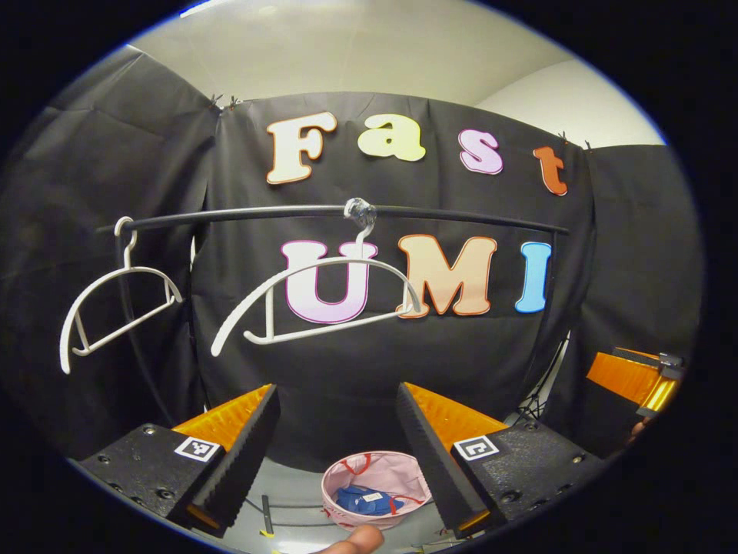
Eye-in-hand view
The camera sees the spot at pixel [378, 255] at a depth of 773 millimetres.
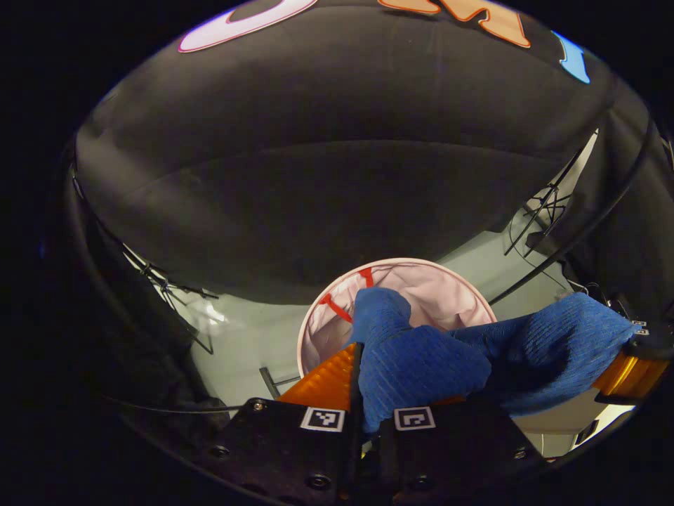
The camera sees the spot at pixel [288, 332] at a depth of 841 millimetres.
